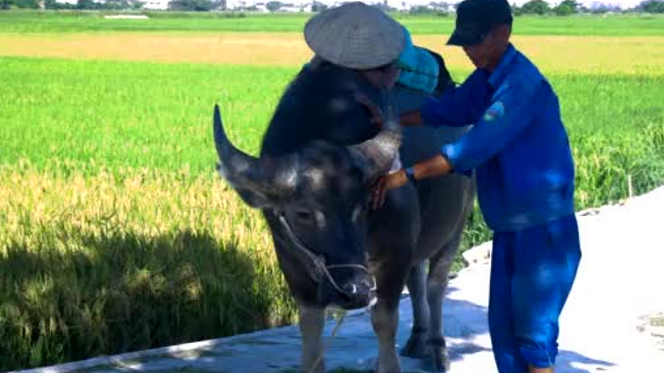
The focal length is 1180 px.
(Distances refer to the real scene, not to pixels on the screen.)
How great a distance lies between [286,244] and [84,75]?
30265 mm

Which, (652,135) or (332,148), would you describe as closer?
(332,148)

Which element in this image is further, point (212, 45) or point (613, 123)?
point (212, 45)

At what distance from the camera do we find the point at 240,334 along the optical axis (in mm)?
6844

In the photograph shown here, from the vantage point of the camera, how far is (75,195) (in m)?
9.87

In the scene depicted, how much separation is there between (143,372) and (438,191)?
1.72 metres

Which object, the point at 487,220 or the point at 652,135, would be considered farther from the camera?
the point at 652,135

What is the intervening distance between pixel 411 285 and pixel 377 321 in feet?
3.43

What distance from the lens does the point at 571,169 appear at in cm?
473

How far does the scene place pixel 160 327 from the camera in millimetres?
6912

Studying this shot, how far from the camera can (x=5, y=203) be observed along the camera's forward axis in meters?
9.59

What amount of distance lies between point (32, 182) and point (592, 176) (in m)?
6.36

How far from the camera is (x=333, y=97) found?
5.12 meters

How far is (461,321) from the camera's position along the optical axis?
715 centimetres

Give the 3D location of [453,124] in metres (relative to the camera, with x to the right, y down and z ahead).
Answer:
(0.54, -0.27, 5.19)

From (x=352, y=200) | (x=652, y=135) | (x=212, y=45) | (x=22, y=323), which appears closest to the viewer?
(x=352, y=200)

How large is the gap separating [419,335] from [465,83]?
181cm

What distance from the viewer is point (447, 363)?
6155 mm

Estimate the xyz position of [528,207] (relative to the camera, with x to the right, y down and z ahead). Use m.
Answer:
(0.78, 0.08, 4.64)

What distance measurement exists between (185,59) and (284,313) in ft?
134

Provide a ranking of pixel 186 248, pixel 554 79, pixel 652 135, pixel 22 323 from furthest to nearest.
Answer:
pixel 554 79 → pixel 652 135 → pixel 186 248 → pixel 22 323

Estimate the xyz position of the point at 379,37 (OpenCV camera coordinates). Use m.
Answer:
(0.21, -0.68, 5.37)

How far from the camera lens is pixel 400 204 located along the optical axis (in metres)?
5.15
